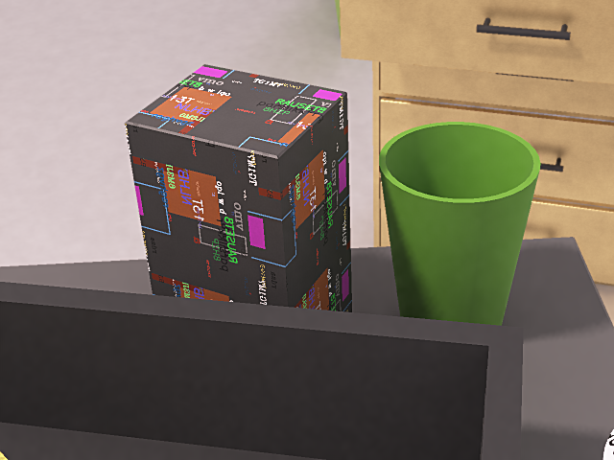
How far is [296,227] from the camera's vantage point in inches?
16.34

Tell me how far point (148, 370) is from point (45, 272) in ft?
0.53

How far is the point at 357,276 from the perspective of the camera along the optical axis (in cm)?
53.9

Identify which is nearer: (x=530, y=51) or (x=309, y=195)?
(x=309, y=195)

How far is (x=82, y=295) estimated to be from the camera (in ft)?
1.35

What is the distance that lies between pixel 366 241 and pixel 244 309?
1.60 m

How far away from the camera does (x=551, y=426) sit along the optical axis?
0.44m

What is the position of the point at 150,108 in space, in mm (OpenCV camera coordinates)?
(-66, -51, 422)

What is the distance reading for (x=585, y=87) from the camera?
163.2 cm

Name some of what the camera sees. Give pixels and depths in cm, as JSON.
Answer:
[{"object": "cup", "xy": [452, 235], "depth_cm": 43.7}]

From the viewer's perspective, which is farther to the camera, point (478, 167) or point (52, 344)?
point (478, 167)

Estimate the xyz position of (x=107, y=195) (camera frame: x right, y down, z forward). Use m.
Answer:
(-0.434, -0.076, 2.179)

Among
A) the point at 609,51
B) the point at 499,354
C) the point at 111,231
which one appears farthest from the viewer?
the point at 111,231

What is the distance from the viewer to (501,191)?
48.5cm

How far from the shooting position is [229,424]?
426mm

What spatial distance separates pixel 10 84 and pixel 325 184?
7.865ft

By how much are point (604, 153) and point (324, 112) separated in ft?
4.49

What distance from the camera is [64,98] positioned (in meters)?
2.58
